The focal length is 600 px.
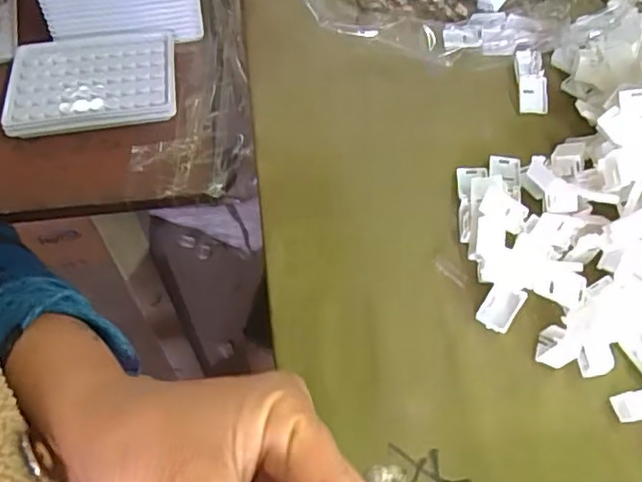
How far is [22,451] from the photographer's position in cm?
23.6

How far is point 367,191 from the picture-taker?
38.1 cm

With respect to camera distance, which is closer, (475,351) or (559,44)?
(475,351)

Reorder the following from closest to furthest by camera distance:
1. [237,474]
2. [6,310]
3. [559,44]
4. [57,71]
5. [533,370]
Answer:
1. [237,474]
2. [6,310]
3. [533,370]
4. [559,44]
5. [57,71]

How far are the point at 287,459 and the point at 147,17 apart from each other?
40.4 centimetres

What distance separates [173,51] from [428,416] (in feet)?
1.200

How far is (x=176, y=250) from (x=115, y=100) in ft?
2.571

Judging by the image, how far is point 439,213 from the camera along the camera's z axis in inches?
14.83

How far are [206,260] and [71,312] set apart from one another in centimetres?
93.0

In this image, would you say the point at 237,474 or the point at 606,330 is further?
the point at 606,330

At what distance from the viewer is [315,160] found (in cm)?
39.7

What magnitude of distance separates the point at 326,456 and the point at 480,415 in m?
0.122

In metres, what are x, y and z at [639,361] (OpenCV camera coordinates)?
(0.167, 0.062, 0.324)

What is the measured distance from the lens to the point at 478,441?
30.9cm

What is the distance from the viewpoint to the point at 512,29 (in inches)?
17.67

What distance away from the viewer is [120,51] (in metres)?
0.493

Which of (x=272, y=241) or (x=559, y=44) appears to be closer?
(x=272, y=241)

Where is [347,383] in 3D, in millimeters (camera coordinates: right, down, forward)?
(14, 72, 318)

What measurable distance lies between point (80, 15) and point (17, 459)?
38.1 cm

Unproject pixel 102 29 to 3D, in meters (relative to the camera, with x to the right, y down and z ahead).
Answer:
(-0.185, -0.180, 0.495)

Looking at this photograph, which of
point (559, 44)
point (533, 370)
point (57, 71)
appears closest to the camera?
point (533, 370)

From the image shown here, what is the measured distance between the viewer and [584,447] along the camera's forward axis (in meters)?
0.308

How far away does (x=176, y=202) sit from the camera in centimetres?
44.7
